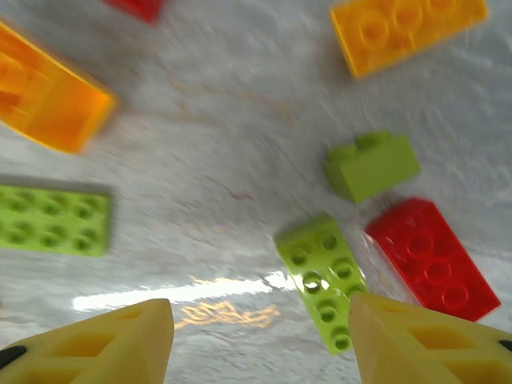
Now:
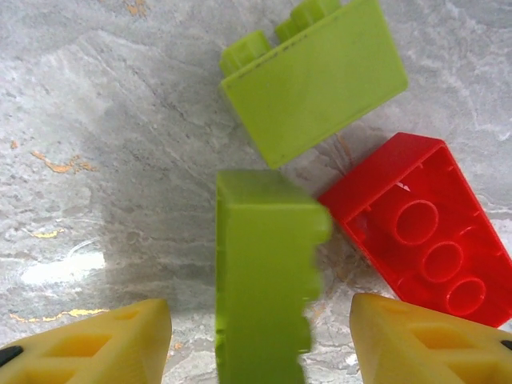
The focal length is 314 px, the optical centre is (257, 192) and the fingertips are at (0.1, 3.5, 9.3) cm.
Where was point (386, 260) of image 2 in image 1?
[404, 268]
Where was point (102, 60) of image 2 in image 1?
[268, 145]
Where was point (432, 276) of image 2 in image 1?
[432, 280]
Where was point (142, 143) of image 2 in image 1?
[279, 187]
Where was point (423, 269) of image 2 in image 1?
[426, 275]
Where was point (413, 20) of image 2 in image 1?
[429, 135]
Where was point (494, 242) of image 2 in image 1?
[469, 263]
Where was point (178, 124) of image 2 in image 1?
[299, 179]
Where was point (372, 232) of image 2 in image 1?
[395, 249]
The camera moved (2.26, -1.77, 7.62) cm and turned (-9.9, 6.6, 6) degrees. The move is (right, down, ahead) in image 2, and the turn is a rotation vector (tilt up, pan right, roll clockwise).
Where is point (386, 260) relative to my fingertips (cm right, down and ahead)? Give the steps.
In image 1: (404, 268)
Lens distortion: small
Corrected for the turn = (404, 268) rotated by (9.9, -6.6, -6) degrees = (363, 197)
Shift in y = 197 − 260 = -63 px
Pixels from centre = 197 − 192 = 5 px
Depth = (focal length × move down − pixels from centre × move ahead) ÷ shift = (314 × (-1.77) − 5 × 7.62) ÷ (-63) = (-555.78 − 38.1) ÷ (-63) = -593.88 ÷ (-63) = 9.4 cm
Right of the camera = (x − centre x) × depth ÷ focal length = (386 − 257) × 9.4 ÷ 314 = 3.9 cm
Down from the camera = (y − centre y) × depth ÷ focal length = (260 − 192) × 9.4 ÷ 314 = 2.0 cm
From the fingertips = (right, down, depth) − fingertips = (3.9, 2.0, 9.4) − (0.1, 3.5, 9.3) = (3.8, -1.5, 0.1) cm
Would closing now pinch that exact spot? maybe
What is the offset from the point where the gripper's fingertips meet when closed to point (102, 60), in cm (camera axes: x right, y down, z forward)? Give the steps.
In image 1: (268, 145)
Lens distortion: small
Corrected for the turn = (268, 145) rotated by (9.9, -6.6, -6) degrees = (223, 88)
Shift in x = 223 − 102 = 121 px
Pixels from centre = 223 − 257 = -34 px
Depth = (focal length × move right − pixels from centre × move ahead) ÷ shift = (314 × 2.26 − (-34) × 7.62) ÷ 121 = (709.64 − (-259.08)) ÷ 121 = 968.72 ÷ 121 = 8.0 cm
Right of the camera = (x − centre x) × depth ÷ focal length = (102 − 257) × 8.0 ÷ 314 = -3.9 cm
Down from the camera = (y − centre y) × depth ÷ focal length = (60 − 192) × 8.0 ÷ 314 = -3.4 cm
From the fingertips = (right, down, depth) − fingertips = (-3.9, -3.4, 8.0) − (0.1, 3.5, 9.3) = (-4.0, -6.9, -1.3) cm
Would closing now pinch that exact spot? no
